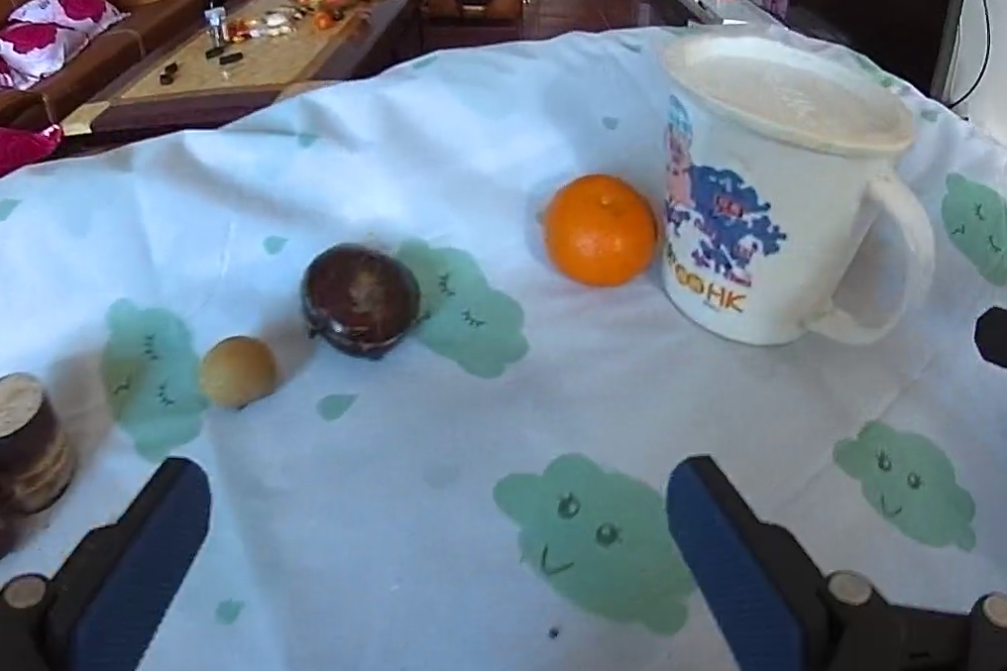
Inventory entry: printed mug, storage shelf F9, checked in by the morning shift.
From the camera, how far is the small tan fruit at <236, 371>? The image puts the small tan fruit at <236, 371> at a depth of 19.9 cm.
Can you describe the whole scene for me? A pale cloth with green cloud shapes covers a table, and on it are a white mug, an orange citrus fruit, a dark round item, a small tan ball and a brown item at the left edge. Two blue-and-black gripper fingers reach in from the bottom. Behind the table are a low table with scattered items and a brown seat with pink-and-white cushions.
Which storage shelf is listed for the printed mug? The printed mug is listed on shelf F9.
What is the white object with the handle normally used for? It is normally used for holding drinks.
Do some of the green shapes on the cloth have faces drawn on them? Yes, several of the green shapes have simple faces.
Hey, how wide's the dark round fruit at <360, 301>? The breadth of the dark round fruit at <360, 301> is about 4.3 cm.
